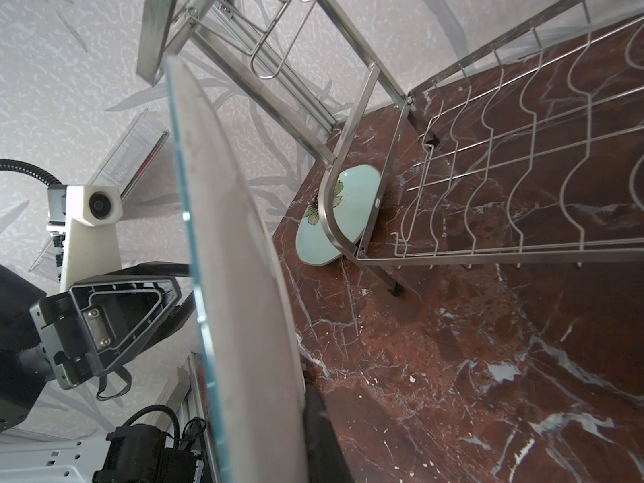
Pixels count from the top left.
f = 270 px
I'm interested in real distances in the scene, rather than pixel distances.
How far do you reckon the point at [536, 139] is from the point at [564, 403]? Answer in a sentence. They're about 248 millimetres apart.
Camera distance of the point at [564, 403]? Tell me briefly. About 215 millimetres from the camera.
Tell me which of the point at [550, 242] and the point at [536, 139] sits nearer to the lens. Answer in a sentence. The point at [550, 242] is closer to the camera.
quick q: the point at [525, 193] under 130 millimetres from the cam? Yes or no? No
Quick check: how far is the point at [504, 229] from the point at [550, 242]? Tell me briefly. 40 millimetres
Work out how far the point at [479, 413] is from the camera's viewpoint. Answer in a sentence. That's 242 millimetres.
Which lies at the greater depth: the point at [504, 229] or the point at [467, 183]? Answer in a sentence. The point at [467, 183], it's more distant.
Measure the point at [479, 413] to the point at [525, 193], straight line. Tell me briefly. Somewhere around 206 millimetres.
